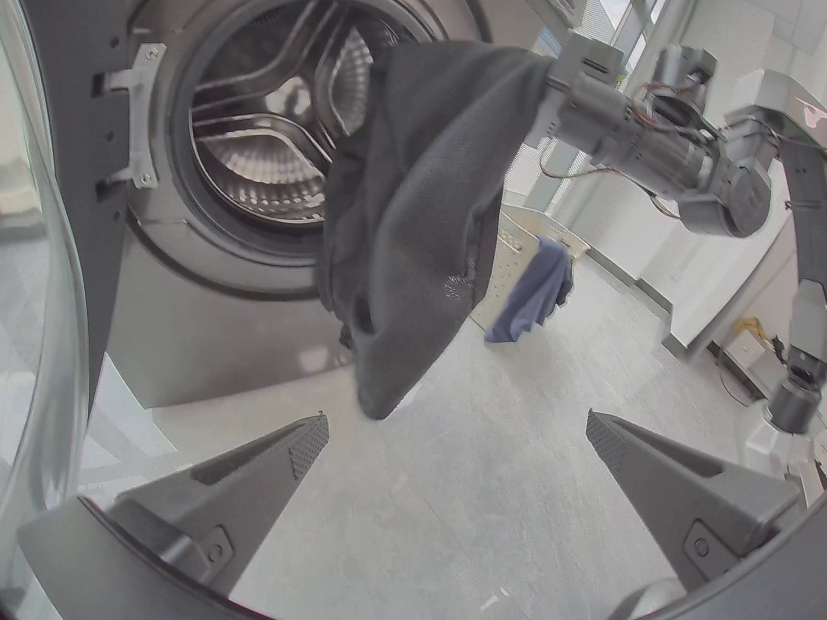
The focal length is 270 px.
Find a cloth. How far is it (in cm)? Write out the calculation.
Position in the image: (538, 289)
Endpoints: (511, 341), (564, 246)
Size in pixels = sqrt((564 - 511)^2 + (341 - 246)^2) = 109 px
Actual size ≈ 29.3 cm
Depth = focal length * actual size / size in pixels = 270 * 29.3 / 109 = 72.6 cm
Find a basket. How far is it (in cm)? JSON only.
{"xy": [510, 261], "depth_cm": 76.4}
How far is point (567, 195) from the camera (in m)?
2.044
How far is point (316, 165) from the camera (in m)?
0.540
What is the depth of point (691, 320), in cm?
143.5
